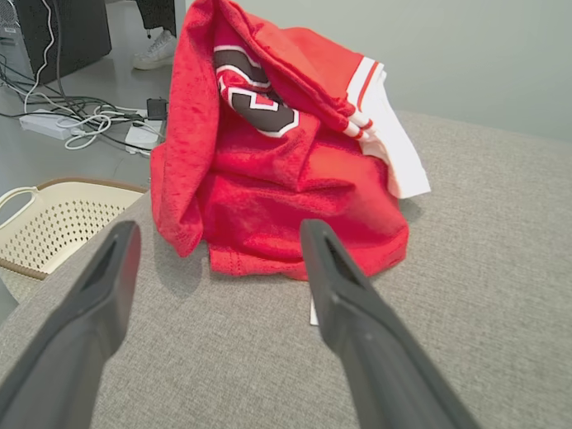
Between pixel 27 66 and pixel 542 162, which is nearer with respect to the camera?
pixel 542 162

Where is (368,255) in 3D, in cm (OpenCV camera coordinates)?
(4.8, 2.4, 25.9)

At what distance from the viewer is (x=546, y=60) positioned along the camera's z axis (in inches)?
24.34

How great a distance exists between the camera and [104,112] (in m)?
1.364

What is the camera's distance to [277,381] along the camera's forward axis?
0.212 m

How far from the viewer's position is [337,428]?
19.8cm

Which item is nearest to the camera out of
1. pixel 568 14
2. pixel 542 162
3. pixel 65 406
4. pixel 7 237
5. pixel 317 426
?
pixel 65 406

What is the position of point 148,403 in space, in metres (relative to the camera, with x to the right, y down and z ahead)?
(-0.068, 0.094, 0.202)

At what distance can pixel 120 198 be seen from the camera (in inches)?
29.39

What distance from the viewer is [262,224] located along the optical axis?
0.257m

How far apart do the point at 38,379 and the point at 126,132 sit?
1.304 m

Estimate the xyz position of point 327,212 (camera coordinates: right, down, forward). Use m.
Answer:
(0.023, -0.002, 0.241)

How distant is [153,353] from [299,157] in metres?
0.134

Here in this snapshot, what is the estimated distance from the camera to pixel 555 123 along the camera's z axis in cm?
66.3

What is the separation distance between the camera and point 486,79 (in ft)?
2.172

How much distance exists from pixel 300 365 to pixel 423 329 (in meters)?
0.070

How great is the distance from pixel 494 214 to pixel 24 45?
160.6cm

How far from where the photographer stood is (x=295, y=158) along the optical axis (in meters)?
0.234

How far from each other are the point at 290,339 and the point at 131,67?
6.174 ft

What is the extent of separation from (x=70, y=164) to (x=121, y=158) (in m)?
0.145

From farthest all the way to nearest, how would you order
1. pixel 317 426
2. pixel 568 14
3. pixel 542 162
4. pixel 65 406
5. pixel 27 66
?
pixel 27 66 > pixel 568 14 > pixel 542 162 > pixel 317 426 > pixel 65 406

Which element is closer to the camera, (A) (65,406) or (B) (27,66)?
(A) (65,406)

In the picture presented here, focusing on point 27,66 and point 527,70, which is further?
point 27,66
